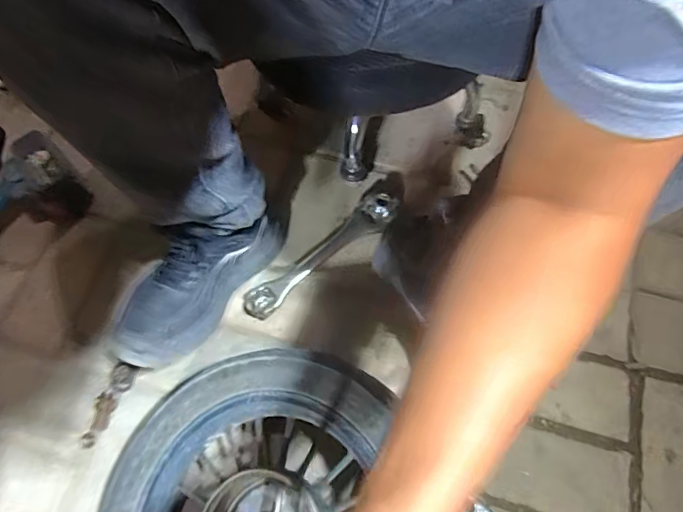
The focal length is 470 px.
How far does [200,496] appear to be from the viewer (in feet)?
1.699

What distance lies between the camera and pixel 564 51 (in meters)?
0.219

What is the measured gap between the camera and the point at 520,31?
0.353 m

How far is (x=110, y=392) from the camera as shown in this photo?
1.831 feet

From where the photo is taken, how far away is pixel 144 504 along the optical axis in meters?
0.460

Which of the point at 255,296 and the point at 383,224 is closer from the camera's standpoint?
the point at 255,296

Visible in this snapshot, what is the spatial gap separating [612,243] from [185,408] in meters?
0.418

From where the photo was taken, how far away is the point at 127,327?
49.2cm

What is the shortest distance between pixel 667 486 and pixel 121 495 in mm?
583

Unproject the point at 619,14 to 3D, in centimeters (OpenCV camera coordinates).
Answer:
(11.3, -9.9, 19.6)

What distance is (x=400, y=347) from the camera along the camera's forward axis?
58.9 cm

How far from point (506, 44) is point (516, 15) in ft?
0.124

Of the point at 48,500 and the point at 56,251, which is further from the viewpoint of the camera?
the point at 56,251

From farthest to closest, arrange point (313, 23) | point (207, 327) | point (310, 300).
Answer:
point (310, 300) > point (207, 327) > point (313, 23)

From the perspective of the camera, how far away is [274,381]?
480mm

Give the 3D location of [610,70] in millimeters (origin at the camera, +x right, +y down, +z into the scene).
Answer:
(117, -81, 208)

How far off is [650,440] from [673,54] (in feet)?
1.666

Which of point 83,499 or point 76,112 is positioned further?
point 83,499

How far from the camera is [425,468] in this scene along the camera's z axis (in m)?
0.225

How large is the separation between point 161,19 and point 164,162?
0.398ft

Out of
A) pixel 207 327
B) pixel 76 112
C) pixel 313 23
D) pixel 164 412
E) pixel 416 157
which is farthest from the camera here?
pixel 416 157

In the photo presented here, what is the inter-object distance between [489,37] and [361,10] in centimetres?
11.2

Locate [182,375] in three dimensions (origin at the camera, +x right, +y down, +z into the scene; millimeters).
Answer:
(-201, 151, 577)
